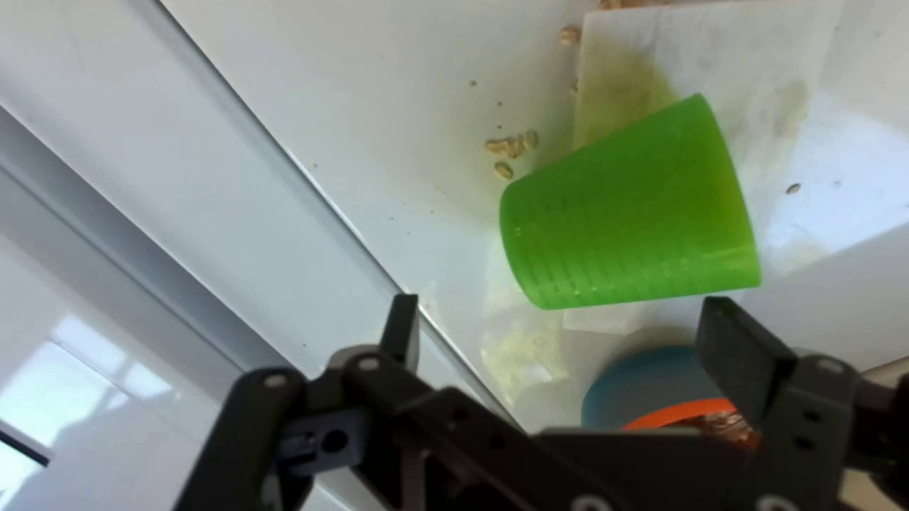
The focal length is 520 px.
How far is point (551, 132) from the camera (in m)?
0.230
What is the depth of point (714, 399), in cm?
23.8
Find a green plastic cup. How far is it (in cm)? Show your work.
Position in the image: (626, 226)
Opposite edges: (507, 257), (738, 186)
Span in the image = √((738 − 507)² + (257 − 186)²) = 242 px
Real span ≈ 8.3 cm
Distance from the camera = focal length × real span ÷ span in the image = 520 × 8.3 ÷ 242 = 17.8 cm
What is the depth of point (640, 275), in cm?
18.6
